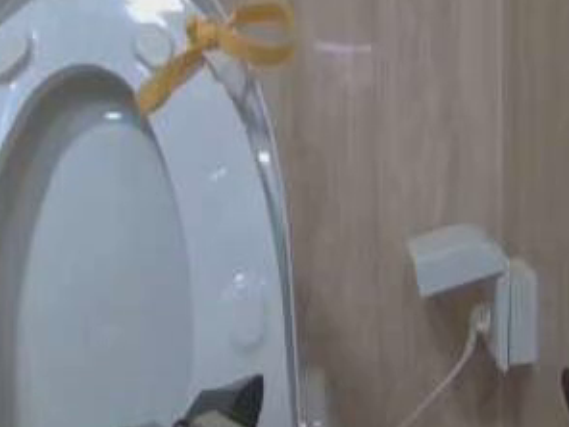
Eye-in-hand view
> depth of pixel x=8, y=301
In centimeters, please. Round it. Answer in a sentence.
The estimated depth of pixel x=8, y=301 from the camera is 63 cm.
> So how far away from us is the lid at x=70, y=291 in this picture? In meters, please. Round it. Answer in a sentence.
The distance between the lens and the lid at x=70, y=291 is 0.64 m.
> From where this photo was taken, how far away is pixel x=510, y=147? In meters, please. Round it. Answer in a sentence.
The distance between the lens and pixel x=510, y=147 is 0.82 m.
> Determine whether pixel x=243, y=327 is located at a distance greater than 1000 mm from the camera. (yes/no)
No
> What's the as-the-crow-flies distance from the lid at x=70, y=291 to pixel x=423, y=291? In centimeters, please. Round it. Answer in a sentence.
A straight line from the lid at x=70, y=291 to pixel x=423, y=291 would be 39 cm long.
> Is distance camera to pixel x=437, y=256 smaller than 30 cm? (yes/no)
No
